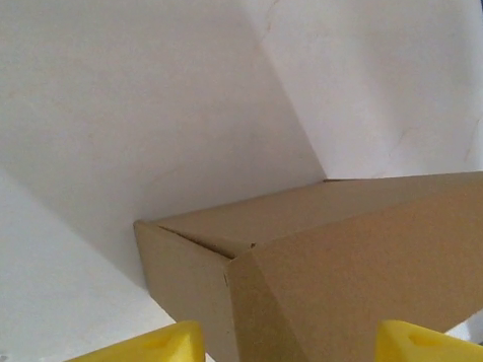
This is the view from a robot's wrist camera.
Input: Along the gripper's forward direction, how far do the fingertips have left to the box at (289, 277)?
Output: 2.8 centimeters
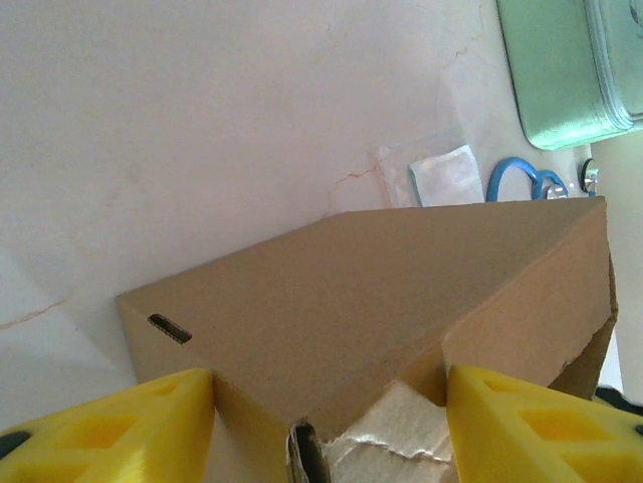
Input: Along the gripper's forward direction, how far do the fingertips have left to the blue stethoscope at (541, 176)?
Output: 35.7 centimeters
